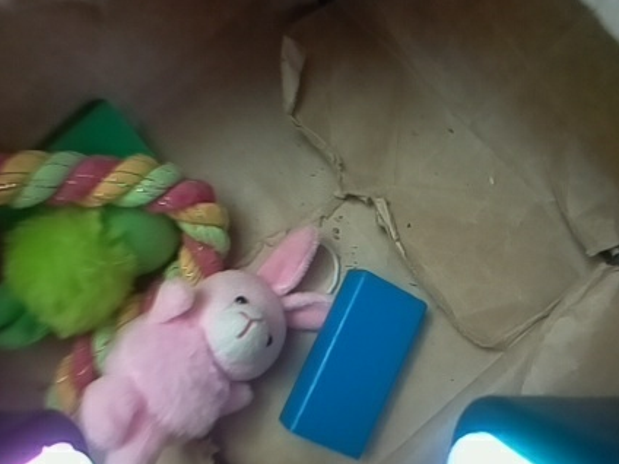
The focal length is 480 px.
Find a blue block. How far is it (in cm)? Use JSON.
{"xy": [345, 383], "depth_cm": 17.2}
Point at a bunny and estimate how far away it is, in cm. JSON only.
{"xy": [180, 366], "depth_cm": 15.4}
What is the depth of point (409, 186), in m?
0.20
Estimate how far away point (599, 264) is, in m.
0.18
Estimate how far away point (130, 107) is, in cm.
20.3
